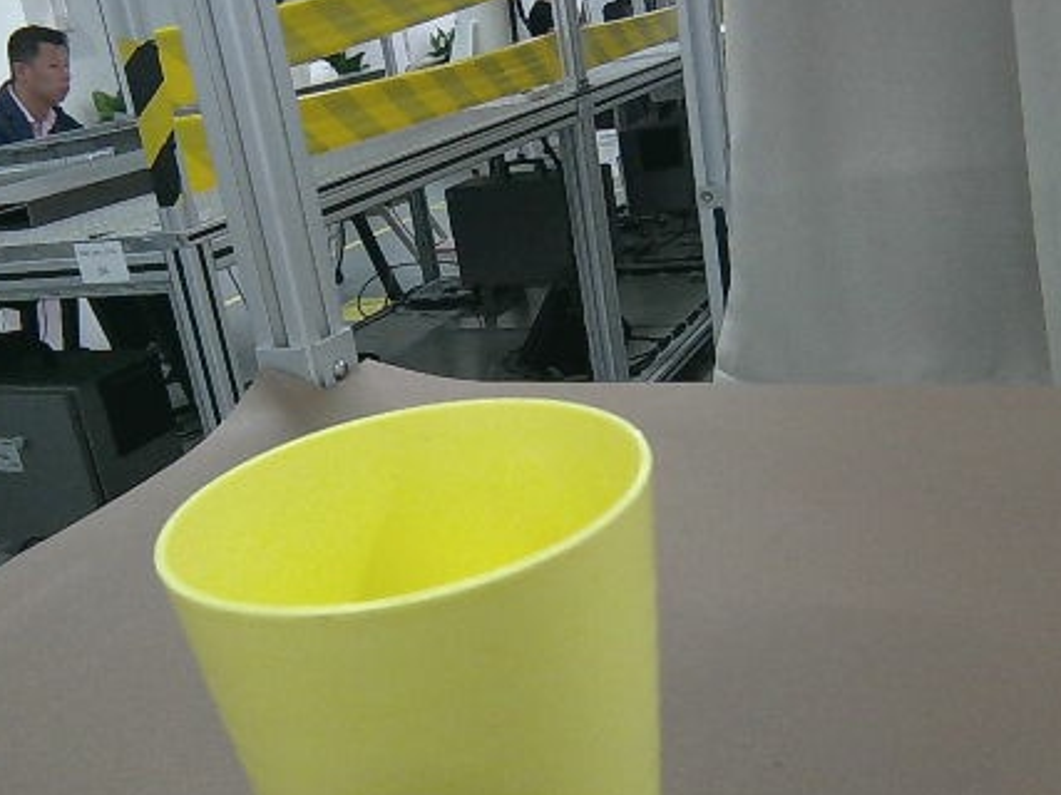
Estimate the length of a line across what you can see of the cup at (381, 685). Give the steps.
Actual size ≈ 6.9 cm
Edges: (209, 688), (654, 681)
Size in pixels = sqrt((654 - 209)^2 + (688 - 681)^2) = 445 px
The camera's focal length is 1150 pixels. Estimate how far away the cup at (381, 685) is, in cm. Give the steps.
Depth = focal length * actual size / size in pixels = 1150 * 6.9 / 445 = 17.8 cm
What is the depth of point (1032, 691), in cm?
24.8
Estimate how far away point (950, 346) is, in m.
1.00
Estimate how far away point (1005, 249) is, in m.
0.95
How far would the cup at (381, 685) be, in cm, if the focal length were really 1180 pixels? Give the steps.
Depth = focal length * actual size / size in pixels = 1180 * 6.9 / 445 = 18.3 cm
